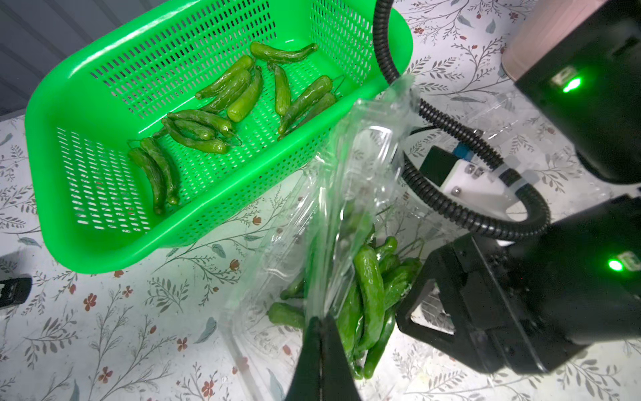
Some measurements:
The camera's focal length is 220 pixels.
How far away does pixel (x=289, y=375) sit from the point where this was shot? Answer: Looks like 0.213 m.
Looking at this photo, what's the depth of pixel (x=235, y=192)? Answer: It's about 0.189 m away.
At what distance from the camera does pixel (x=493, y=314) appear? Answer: I'd estimate 0.122 m.
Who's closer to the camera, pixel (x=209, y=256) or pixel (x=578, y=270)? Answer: Pretty sure it's pixel (x=578, y=270).
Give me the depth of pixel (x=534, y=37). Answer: Close to 0.268 m.
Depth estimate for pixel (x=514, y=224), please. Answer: It's roughly 0.122 m from the lens.
